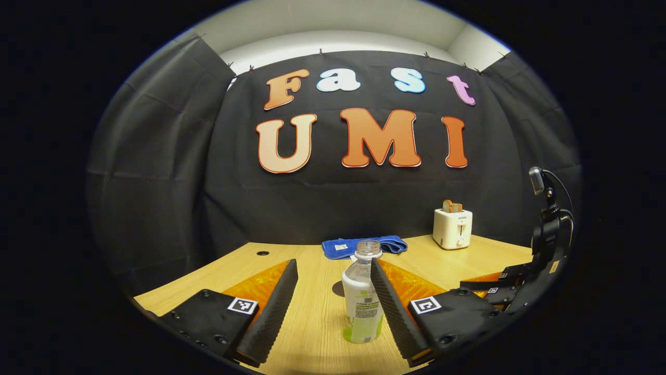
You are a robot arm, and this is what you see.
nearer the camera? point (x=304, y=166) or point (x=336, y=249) Point (x=336, y=249).
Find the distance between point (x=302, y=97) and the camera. 76 cm.
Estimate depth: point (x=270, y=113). 77 cm.
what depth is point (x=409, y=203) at 70 cm.
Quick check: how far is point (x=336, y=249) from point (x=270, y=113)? 84 cm.
